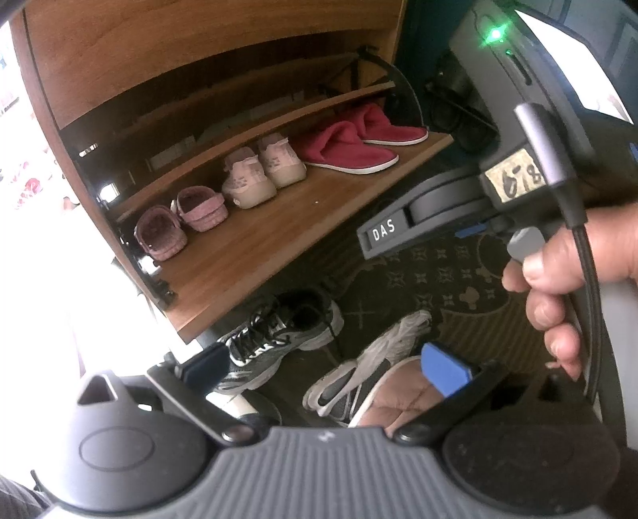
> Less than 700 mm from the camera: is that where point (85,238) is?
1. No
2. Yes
2.
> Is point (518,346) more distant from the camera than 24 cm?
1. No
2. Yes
2.
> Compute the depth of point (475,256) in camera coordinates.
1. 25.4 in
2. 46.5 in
1.
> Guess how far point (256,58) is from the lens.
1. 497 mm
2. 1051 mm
1.
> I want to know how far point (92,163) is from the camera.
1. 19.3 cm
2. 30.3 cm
2.
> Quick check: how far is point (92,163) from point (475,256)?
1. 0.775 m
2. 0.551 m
1.
